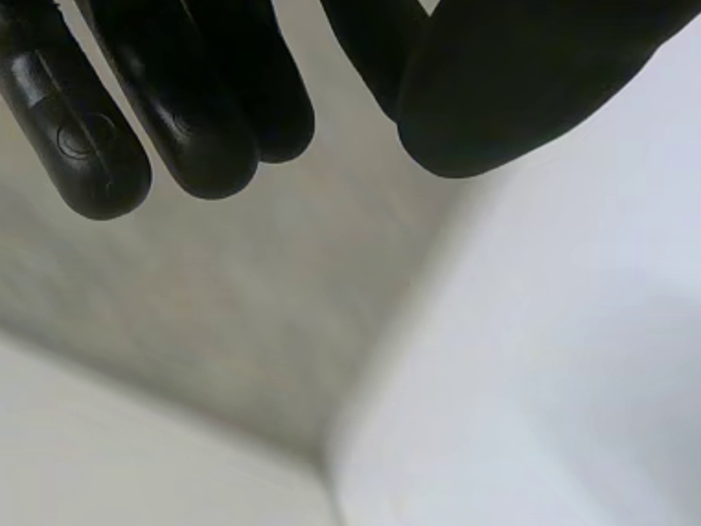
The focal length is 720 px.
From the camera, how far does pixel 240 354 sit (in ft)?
2.335

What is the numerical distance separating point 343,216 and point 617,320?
0.318 metres

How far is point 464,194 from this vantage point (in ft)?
2.197

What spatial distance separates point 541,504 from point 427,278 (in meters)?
0.279

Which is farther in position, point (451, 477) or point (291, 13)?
point (291, 13)

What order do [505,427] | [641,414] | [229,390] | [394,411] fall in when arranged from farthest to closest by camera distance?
[229,390]
[394,411]
[505,427]
[641,414]

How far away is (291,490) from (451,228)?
0.889 ft

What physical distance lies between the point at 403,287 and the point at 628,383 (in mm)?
321

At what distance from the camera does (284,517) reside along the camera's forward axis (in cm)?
60.3

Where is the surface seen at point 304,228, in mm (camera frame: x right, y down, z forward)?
(-44, -33, 684)

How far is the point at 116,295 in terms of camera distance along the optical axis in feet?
2.187

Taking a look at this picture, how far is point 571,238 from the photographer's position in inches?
19.45

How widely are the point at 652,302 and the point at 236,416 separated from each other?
0.447 metres

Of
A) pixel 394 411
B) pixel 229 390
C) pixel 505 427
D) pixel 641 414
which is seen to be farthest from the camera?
pixel 229 390

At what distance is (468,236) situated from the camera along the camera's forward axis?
2.063 ft

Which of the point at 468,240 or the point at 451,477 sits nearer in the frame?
the point at 451,477

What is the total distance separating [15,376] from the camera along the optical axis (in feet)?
2.001

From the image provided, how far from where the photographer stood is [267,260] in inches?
27.03

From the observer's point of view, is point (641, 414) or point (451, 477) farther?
point (451, 477)

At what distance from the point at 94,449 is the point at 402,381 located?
0.258 m

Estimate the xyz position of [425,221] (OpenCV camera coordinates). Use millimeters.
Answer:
(72, -41, 705)

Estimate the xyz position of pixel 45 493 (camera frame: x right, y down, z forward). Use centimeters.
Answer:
(-22.3, 16.9, 52.4)

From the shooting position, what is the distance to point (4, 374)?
0.606 metres
